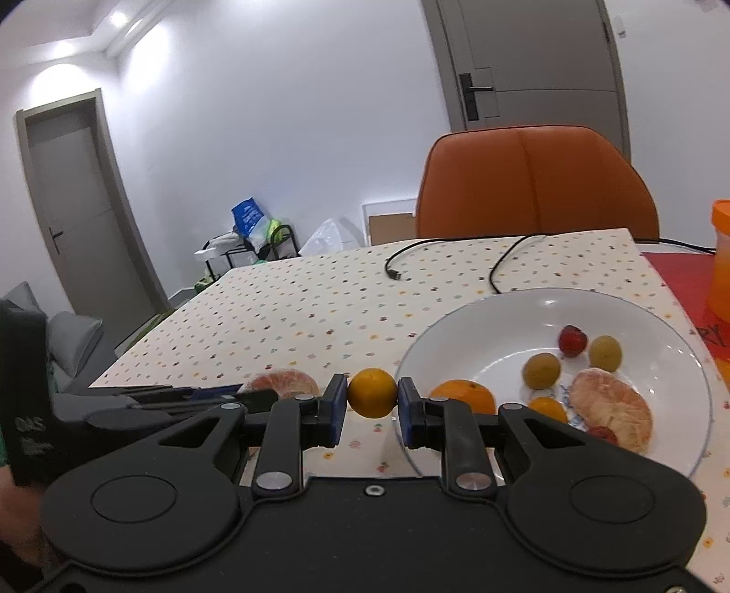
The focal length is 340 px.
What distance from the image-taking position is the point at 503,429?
81 mm

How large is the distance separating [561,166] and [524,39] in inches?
43.93

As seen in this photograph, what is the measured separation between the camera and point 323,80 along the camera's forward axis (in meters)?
1.457

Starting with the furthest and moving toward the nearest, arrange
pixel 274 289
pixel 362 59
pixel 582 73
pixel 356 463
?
1. pixel 362 59
2. pixel 582 73
3. pixel 274 289
4. pixel 356 463

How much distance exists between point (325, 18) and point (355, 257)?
1.568m

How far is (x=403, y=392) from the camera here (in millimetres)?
115

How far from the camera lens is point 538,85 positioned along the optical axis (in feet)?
3.849

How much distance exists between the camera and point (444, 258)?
43.7 cm

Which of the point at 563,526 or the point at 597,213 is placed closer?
the point at 563,526

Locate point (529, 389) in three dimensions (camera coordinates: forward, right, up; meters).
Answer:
(0.212, 0.106, -0.061)

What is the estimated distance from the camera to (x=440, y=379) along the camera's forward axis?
22.3 cm

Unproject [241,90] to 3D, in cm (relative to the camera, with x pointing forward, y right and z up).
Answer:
(158.5, -77.0, 121.5)

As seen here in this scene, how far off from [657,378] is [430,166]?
480 millimetres

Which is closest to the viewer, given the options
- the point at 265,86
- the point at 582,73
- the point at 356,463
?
the point at 356,463

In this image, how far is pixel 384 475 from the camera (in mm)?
186

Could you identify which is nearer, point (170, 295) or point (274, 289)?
point (274, 289)

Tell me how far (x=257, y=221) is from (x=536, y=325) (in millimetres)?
1867

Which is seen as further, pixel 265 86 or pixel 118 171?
pixel 118 171

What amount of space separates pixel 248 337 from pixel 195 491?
13.57 inches

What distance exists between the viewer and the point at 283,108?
62.60 inches

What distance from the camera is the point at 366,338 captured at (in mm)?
319

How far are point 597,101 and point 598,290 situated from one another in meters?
1.436

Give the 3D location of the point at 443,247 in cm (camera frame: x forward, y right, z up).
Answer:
(46.8, 9.6, 7.4)
